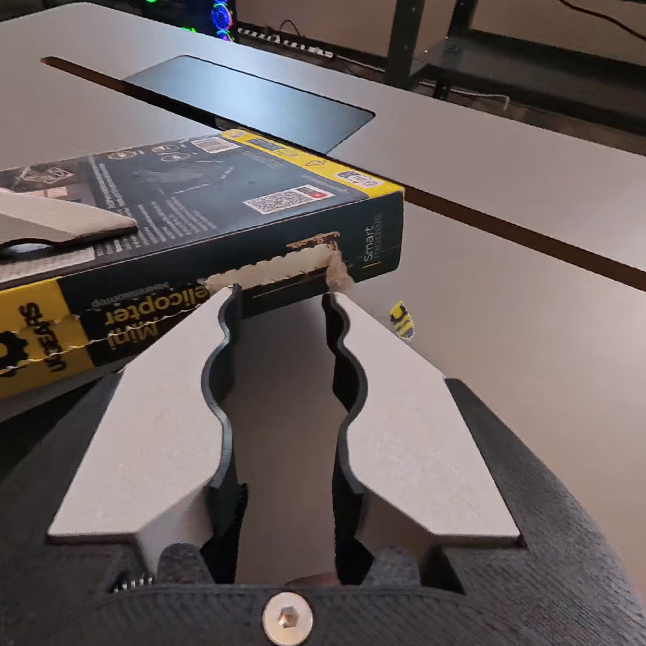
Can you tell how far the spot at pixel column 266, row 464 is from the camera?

181 millimetres

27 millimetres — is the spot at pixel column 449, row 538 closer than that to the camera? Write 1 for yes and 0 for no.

0

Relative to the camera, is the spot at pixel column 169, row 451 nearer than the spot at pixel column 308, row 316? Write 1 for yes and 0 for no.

1

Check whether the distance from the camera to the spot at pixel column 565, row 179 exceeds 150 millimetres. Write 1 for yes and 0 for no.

1

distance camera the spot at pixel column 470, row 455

79 millimetres

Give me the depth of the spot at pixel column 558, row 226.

311 millimetres

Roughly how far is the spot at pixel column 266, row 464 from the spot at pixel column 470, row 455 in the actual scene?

121 millimetres

